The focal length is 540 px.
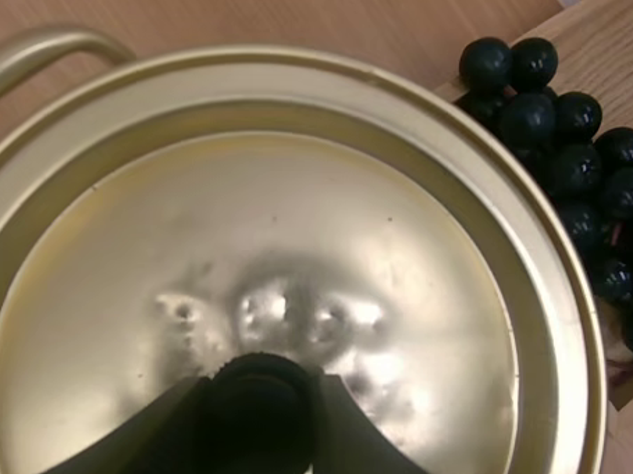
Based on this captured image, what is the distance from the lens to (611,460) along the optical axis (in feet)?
0.78

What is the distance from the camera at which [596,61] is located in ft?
0.86

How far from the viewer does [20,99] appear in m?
0.21

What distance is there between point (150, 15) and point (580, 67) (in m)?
0.20

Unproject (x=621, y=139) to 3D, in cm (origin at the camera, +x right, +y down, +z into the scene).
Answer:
(12.2, -3.9, 21.6)

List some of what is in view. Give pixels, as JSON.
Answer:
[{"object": "lid", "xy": [287, 217]}]

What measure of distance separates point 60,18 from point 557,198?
208mm

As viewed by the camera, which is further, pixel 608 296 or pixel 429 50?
pixel 429 50

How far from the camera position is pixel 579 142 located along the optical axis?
21.3 cm

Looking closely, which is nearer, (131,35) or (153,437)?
(153,437)

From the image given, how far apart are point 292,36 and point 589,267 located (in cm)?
15.8

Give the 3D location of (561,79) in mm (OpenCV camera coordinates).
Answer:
(115, -74, 257)

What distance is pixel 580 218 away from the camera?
0.20 m

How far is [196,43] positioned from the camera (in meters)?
0.23

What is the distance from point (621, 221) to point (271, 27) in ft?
0.54

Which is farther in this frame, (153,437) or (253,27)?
(253,27)

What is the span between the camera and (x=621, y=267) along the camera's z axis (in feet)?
0.70

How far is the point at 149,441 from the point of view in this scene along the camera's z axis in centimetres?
8.8
